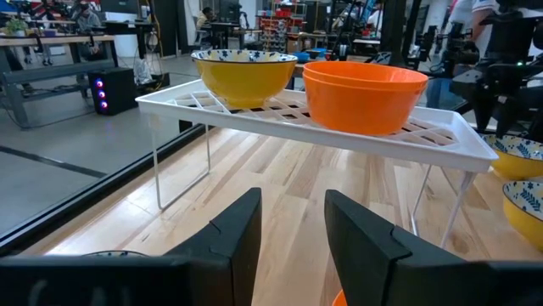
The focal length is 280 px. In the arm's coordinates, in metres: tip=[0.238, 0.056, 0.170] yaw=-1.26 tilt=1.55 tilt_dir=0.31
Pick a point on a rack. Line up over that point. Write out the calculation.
Rack: pixel (295, 128)
Where the gripper would land: below the picture
Error right in the picture ≈ 0.009 m
Error up in the picture ≈ 0.150 m
Picture right, in the arm's axes = (cos(yaw), sin(yaw)) = (cos(-1.26), sin(-1.26)) = (0.306, -0.952)
Picture up, in the arm's axes = (-sin(yaw), cos(yaw)) = (0.952, 0.306)
Move = error right × picture right + error up × picture up = 0.009 × (0.306, -0.952) + 0.150 × (0.952, 0.306) = (0.146, 0.037) m
Target = tip + move = (0.238, 0.056) + (0.146, 0.037) = (0.384, 0.093) m
Length of the move = √(0.146² + 0.037²) = 0.151 m
Already lined up (within 0.02 m)? 0.151 ≥ 0.02, so no
